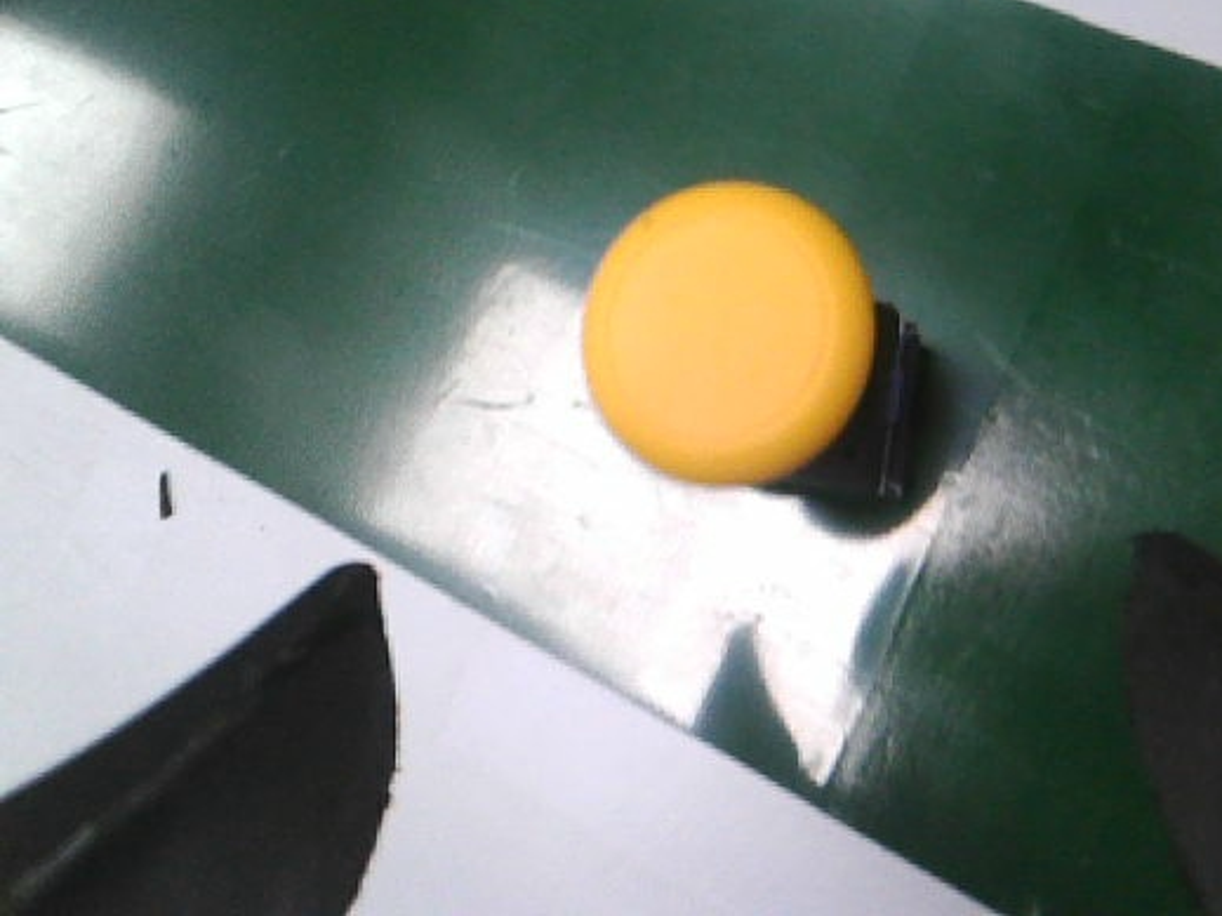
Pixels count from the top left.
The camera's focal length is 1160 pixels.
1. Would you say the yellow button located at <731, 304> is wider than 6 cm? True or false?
False.
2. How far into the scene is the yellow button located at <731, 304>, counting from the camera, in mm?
The yellow button located at <731, 304> is at a depth of 140 mm.
